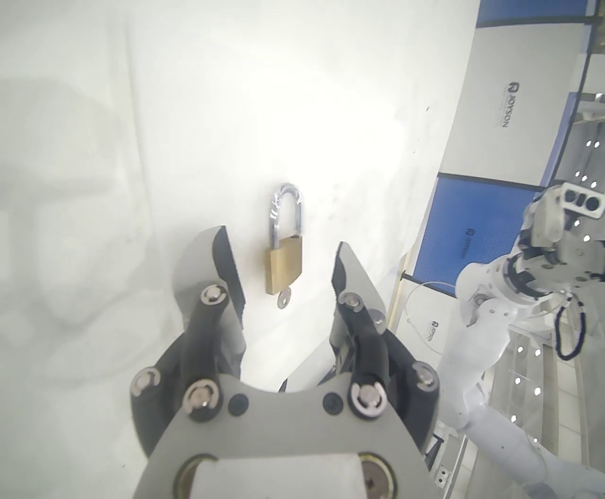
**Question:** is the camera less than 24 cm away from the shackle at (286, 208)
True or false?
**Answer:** true

